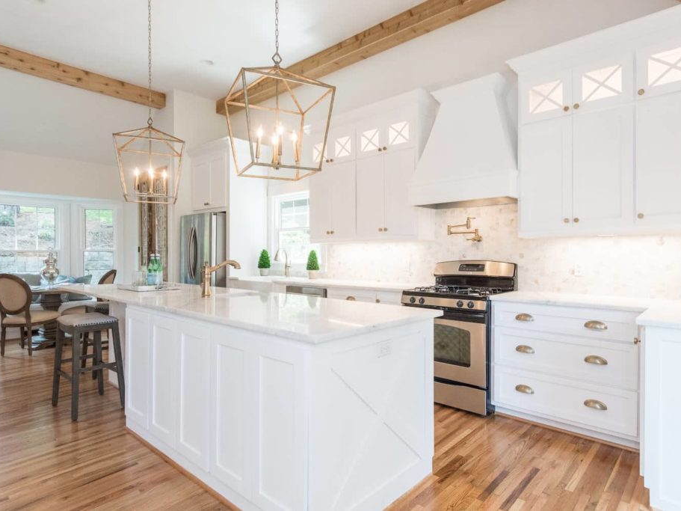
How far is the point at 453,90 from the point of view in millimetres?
3441

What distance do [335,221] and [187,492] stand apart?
2818 mm

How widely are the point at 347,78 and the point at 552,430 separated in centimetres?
397

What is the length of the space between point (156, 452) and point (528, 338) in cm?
251

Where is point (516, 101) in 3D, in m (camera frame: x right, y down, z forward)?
(1.43, -1.25, 3.39)

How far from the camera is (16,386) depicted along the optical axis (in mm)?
3875

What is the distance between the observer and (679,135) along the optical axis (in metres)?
2.43

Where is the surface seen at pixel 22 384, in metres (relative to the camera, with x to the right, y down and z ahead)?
(-2.90, 1.18, 3.95)

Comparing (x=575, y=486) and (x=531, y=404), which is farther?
(x=531, y=404)

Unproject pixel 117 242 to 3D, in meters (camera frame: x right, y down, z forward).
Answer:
(-3.78, -0.23, 7.30)

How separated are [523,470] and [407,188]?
2316mm

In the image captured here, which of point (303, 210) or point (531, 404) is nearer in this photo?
point (531, 404)

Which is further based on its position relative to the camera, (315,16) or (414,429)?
(315,16)

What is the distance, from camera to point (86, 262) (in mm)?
7041

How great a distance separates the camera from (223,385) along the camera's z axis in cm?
204

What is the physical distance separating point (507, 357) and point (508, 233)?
1.06 metres

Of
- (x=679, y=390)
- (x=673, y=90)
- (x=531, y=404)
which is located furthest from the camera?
(x=531, y=404)

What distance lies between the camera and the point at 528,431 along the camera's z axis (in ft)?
9.26

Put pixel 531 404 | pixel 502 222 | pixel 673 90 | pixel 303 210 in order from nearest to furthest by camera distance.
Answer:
pixel 673 90
pixel 531 404
pixel 502 222
pixel 303 210

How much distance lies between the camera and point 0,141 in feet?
18.3

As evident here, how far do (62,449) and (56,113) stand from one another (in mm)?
4558

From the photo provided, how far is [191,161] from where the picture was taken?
586 cm

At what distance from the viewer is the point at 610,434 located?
102 inches
